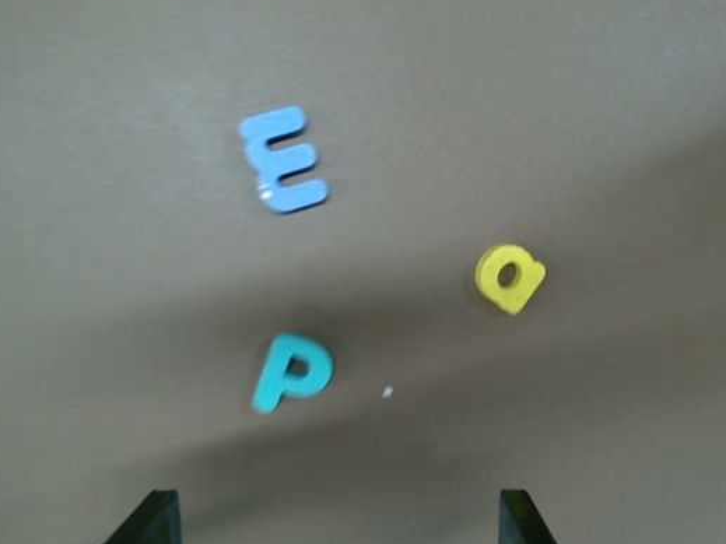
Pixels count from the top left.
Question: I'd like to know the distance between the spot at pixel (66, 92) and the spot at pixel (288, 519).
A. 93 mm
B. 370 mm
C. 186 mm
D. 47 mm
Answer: C.

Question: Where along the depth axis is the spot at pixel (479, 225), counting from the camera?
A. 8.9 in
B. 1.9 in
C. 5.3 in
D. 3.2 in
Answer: A.

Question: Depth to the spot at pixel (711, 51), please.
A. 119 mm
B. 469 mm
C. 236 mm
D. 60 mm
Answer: C.

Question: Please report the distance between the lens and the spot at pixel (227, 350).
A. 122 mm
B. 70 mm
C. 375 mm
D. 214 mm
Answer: D.

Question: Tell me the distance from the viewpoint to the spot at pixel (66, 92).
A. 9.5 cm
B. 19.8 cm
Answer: B.

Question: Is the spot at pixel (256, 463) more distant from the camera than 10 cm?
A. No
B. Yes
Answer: B.

